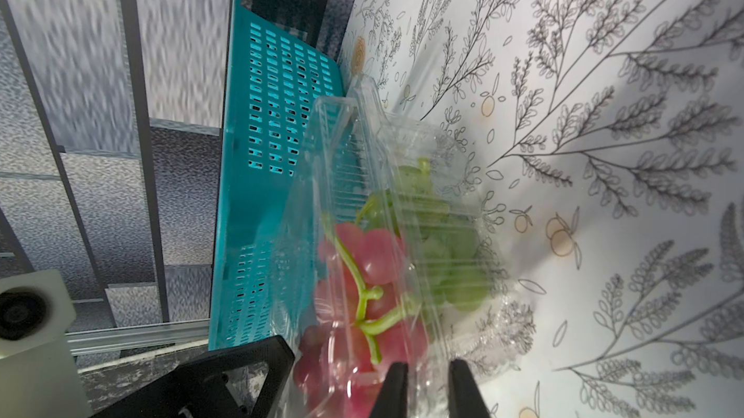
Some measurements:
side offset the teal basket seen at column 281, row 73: left by 5 in
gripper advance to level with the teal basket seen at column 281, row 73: 10 in
